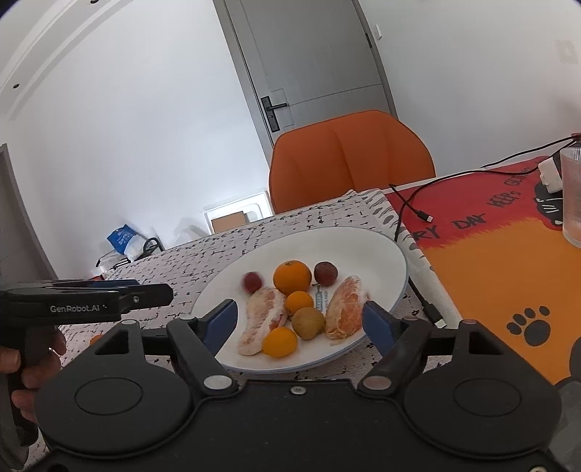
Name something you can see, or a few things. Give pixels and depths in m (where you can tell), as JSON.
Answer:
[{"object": "black cable", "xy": [410, 207]}, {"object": "white plate", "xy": [363, 247], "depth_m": 0.275}, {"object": "dark red fruit", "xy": [326, 273], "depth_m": 0.267}, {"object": "small orange fruit", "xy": [96, 339]}, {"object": "blurred red fruit", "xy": [253, 281], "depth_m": 0.287}, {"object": "greenish-brown fruit", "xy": [309, 322], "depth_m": 0.207}]

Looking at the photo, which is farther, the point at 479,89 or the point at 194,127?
the point at 194,127

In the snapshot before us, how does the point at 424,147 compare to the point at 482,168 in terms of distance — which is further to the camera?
the point at 424,147

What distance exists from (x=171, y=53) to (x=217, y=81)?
426 millimetres

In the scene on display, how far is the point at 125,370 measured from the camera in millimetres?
53

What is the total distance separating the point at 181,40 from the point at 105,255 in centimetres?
171.0

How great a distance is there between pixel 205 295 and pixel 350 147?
64.6 centimetres

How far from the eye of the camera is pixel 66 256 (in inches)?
77.03

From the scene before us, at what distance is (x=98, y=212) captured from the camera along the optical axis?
1808mm

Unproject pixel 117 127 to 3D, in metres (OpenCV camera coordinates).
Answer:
(-1.329, -0.829, 1.539)

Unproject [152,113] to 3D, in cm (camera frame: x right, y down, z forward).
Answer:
(-100.2, -87.3, 152.2)

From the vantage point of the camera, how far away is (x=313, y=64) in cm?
141.3

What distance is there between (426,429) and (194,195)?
1.92 meters

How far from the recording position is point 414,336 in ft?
0.26

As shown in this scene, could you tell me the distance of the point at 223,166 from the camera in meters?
1.69

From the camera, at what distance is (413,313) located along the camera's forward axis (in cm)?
20.5

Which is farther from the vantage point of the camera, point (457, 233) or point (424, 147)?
point (424, 147)

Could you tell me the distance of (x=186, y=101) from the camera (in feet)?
4.94
